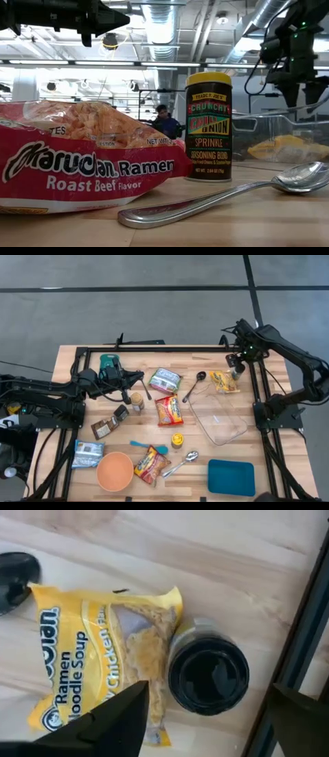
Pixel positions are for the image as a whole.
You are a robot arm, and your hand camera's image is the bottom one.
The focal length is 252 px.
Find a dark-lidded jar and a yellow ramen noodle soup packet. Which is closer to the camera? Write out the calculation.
Dark-lidded jar: pixel (209, 677), depth ≈ 13.7 cm
Yellow ramen noodle soup packet: pixel (94, 657), depth ≈ 18.9 cm
Compare the depths: 13.7 < 18.9
Closer: dark-lidded jar
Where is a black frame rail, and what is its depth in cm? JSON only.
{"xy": [310, 633], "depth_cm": 22.1}
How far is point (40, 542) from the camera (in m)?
0.212
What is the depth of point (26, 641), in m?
0.232
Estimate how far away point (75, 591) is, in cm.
20.0
